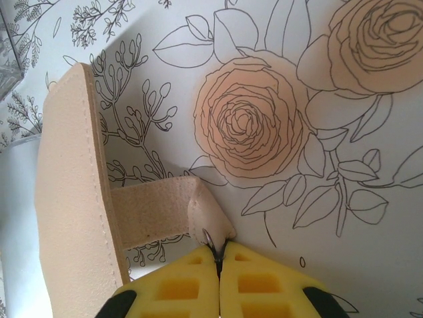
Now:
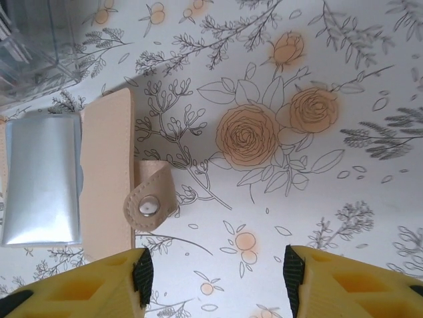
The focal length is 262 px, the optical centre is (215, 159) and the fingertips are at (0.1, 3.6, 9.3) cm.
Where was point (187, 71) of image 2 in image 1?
[134, 21]
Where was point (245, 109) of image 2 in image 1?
[235, 68]
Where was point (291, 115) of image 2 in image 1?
[333, 62]
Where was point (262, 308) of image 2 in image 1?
out of view
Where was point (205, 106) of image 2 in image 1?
[170, 77]
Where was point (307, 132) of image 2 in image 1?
[377, 94]
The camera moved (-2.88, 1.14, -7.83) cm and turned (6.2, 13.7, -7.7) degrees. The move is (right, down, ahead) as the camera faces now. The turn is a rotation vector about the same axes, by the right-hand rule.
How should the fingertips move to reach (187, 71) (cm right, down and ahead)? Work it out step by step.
Same point in image 1: (134, 21)
Lens distortion: small
Corrected for the turn = (134, 21) rotated by (-6.2, -13.7, 7.7) degrees = (85, 30)
Shift in x = 85 - 187 = -102 px
Pixels from centre = 85 - 215 = -130 px
Depth = (focal length * move right - pixels from centre * move ahead) / shift = (262 * (-2.88) - (-130) * (-7.83)) / (-102) = (-754.56 - 1017.9) / (-102) = -1772.46 / (-102) = 17.4 cm
Right of the camera = (x - centre x) * depth / focal length = (187 - 215) * 17.4 / 262 = -1.9 cm
Down from the camera = (y - centre y) * depth / focal length = (71 - 159) * 17.4 / 262 = -5.8 cm
Offset = (right, down, depth) - fingertips = (-1.9, -5.8, 17.4) - (0.1, 3.6, 9.3) = (-2.0, -9.4, 8.1) cm
Would closing now pinch that exact spot? no
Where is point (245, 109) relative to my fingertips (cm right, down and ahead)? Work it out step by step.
Same point in image 1: (235, 68)
Lens distortion: small
Corrected for the turn = (235, 68) rotated by (-6.2, -13.7, 7.7) degrees = (182, 98)
Shift in x = 182 - 245 = -63 px
Pixels from centre = 182 - 215 = -33 px
Depth = (focal length * move right - pixels from centre * move ahead) / shift = (262 * (-2.88) - (-33) * (-7.83)) / (-63) = (-754.56 - 258.39) / (-63) = -1012.95 / (-63) = 16.1 cm
Right of the camera = (x - centre x) * depth / focal length = (245 - 215) * 16.1 / 262 = 1.8 cm
Down from the camera = (y - centre y) * depth / focal length = (109 - 159) * 16.1 / 262 = -3.1 cm
Offset = (right, down, depth) - fingertips = (1.8, -3.1, 16.1) - (0.1, 3.6, 9.3) = (1.7, -6.7, 6.8) cm
Would closing now pinch that exact spot? no
